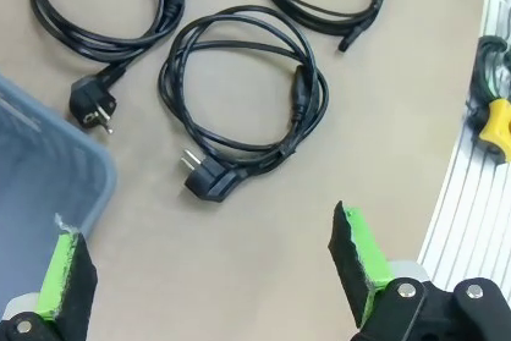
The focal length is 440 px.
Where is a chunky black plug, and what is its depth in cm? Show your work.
Pixel: (212, 181)
Endpoints: (201, 198), (217, 160)
Span in the image = sqrt((217 - 201)^2 + (198 - 160)^2) = 41 px
Physical span: about 3.4 cm
Depth = focal length * physical span / span in the image = 440 * 3.4 / 41 = 36.5 cm
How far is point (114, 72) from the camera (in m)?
0.39
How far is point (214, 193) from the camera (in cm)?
36.8
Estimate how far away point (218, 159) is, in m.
0.38
